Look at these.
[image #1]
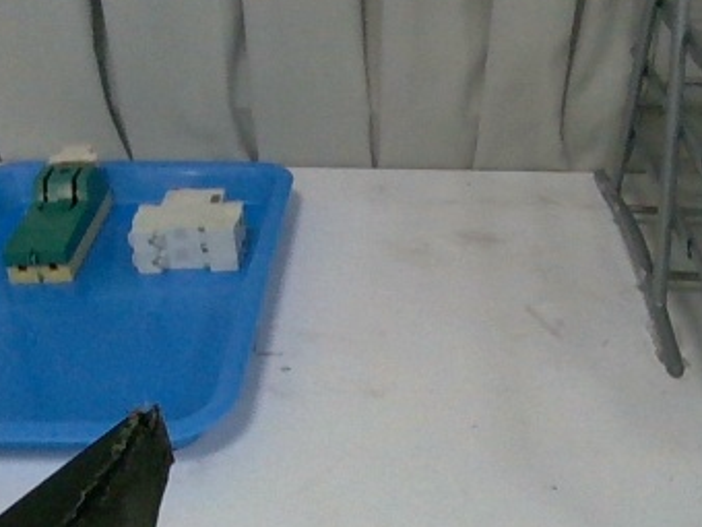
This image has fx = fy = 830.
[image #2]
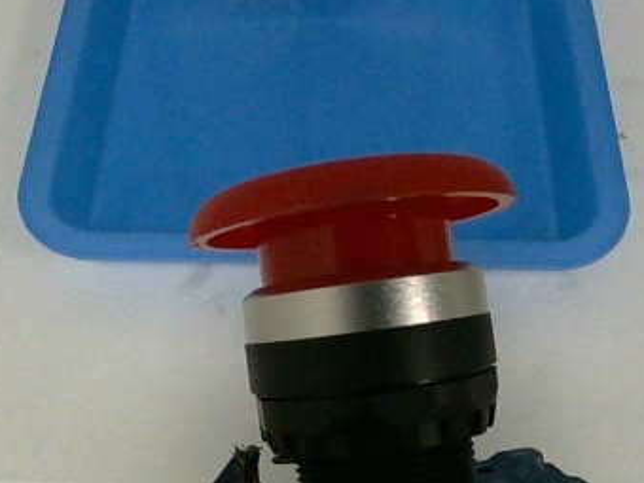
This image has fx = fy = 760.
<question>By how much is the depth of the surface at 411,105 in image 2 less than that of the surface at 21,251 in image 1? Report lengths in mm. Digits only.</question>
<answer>199</answer>
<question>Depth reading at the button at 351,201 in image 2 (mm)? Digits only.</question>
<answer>80</answer>
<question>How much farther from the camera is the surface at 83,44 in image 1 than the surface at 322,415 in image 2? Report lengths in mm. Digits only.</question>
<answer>608</answer>
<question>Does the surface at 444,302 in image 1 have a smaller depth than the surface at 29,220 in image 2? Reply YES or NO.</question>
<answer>NO</answer>
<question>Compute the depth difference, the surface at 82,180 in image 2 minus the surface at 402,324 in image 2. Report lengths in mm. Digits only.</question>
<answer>276</answer>
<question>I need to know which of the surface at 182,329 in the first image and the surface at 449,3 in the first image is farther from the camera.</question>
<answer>surface at 449,3 in the first image</answer>
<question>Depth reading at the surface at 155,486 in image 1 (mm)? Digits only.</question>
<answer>101</answer>
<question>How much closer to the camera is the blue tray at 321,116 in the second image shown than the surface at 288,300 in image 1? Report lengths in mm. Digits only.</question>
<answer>195</answer>
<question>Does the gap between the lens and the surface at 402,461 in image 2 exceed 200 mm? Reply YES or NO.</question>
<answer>NO</answer>
